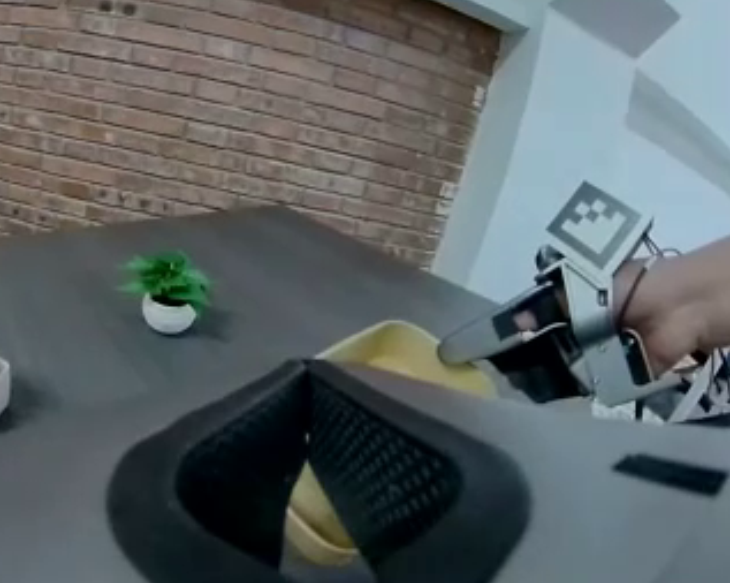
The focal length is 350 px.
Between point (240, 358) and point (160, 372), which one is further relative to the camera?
point (240, 358)

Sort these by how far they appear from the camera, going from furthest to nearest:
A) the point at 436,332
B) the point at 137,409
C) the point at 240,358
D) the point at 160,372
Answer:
the point at 436,332 > the point at 240,358 > the point at 160,372 > the point at 137,409

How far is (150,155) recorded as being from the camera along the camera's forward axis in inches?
30.40

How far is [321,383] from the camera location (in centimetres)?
10.5

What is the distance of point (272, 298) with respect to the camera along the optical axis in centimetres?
51.3

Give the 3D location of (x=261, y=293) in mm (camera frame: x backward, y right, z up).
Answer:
(-511, -153, -7)

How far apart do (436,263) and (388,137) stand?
1.499 ft

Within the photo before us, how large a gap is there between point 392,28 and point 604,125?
27.76 inches

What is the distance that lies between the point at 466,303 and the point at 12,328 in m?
0.717

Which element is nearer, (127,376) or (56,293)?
(127,376)

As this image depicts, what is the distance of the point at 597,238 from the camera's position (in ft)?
0.754

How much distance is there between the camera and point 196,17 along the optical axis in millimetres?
623

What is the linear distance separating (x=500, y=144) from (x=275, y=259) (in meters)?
0.709

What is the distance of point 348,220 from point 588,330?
0.862 metres

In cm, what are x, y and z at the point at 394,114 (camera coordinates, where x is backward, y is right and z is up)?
(-90.7, 10.0, 49.5)

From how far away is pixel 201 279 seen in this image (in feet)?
1.132

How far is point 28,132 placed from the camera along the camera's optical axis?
624 mm

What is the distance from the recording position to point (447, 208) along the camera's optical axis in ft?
3.644

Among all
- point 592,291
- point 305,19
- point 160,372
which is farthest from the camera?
point 305,19

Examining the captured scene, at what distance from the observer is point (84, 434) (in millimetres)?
230

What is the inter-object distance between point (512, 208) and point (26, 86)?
1426mm

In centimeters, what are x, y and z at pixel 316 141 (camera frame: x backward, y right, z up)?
(-88.6, -12.6, 40.8)

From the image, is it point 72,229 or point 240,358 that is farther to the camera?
point 72,229
